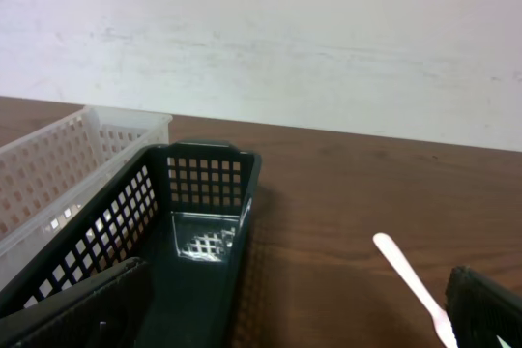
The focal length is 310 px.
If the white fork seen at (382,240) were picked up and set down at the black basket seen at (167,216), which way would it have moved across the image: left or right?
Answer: Left
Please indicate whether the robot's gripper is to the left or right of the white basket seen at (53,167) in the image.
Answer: Right
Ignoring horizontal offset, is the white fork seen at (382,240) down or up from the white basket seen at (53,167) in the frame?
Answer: Down
